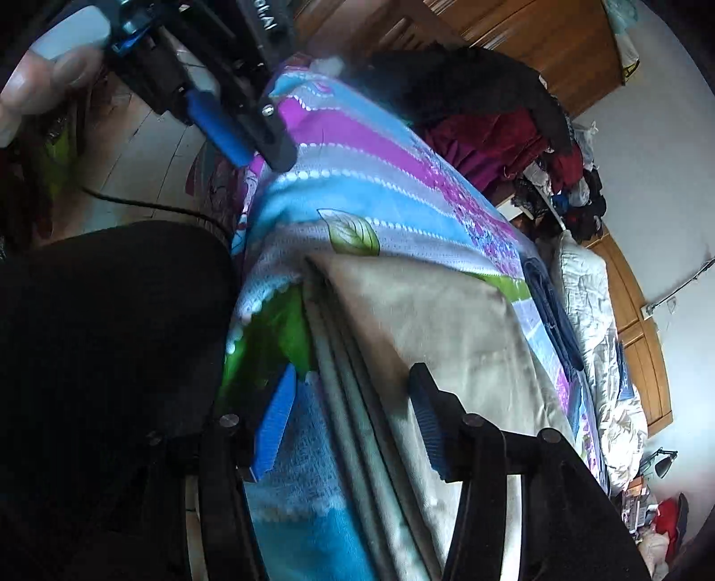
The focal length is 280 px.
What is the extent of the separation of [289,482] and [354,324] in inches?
2.78

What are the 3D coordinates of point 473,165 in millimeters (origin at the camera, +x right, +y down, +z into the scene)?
(534, -600, 1049)

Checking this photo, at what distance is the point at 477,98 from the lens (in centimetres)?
77.6

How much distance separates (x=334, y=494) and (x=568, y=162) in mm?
1735

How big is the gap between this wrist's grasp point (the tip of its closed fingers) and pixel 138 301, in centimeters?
14.2

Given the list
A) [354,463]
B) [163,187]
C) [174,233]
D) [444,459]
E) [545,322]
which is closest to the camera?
[444,459]

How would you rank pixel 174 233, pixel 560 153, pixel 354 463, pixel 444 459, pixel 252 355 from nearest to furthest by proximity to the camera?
pixel 444 459
pixel 354 463
pixel 252 355
pixel 174 233
pixel 560 153

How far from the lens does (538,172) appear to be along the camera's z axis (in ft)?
3.740

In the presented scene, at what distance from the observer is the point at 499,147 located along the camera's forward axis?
0.963m

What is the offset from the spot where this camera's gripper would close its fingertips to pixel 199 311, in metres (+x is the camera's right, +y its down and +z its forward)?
(-0.104, -0.028, 0.032)

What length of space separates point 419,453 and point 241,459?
0.063 meters

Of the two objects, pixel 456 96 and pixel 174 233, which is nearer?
pixel 174 233

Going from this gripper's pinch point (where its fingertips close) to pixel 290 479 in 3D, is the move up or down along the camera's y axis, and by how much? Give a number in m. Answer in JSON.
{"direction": "down", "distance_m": 0.035}

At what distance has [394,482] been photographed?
84mm

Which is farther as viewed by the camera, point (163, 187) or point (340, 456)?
point (163, 187)

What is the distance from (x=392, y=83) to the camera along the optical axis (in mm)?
857

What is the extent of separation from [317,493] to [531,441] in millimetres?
79

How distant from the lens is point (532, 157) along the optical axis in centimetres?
102.5

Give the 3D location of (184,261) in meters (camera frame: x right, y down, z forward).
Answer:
(-0.123, -0.026, 0.169)

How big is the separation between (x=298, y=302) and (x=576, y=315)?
1.339 meters

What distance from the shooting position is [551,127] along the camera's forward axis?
34.08 inches

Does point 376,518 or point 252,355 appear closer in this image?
point 376,518

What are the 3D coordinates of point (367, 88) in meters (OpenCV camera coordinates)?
(0.053, -0.882, 0.908)

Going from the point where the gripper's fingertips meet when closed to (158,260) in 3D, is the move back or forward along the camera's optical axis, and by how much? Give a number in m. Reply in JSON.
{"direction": "forward", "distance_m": 0.026}

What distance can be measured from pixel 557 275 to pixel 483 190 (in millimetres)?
566

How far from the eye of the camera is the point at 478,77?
2.386ft

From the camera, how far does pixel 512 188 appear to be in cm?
112.7
